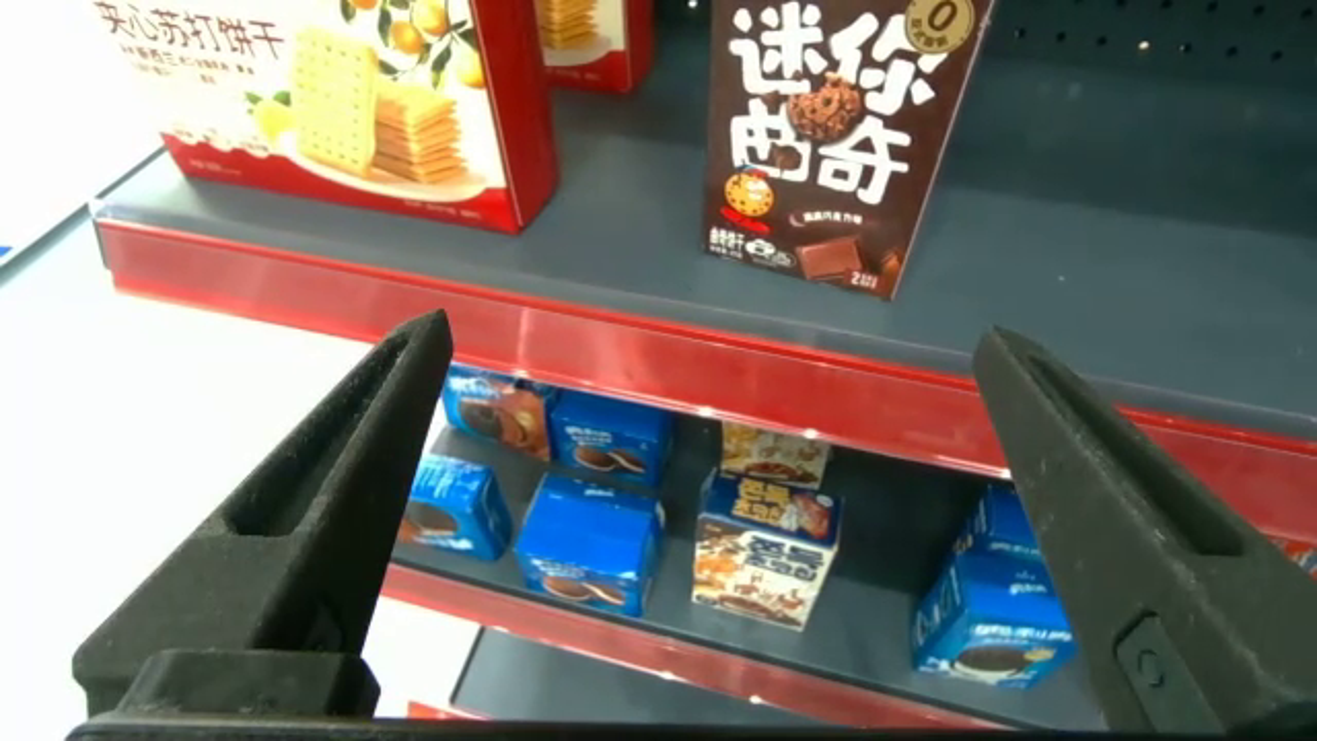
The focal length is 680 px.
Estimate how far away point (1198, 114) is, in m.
0.391
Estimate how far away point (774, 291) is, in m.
0.287
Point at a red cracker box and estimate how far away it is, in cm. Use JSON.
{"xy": [344, 101], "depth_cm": 28.1}
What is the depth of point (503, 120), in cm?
27.7
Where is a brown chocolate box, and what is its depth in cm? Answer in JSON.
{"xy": [838, 73], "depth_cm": 22.5}
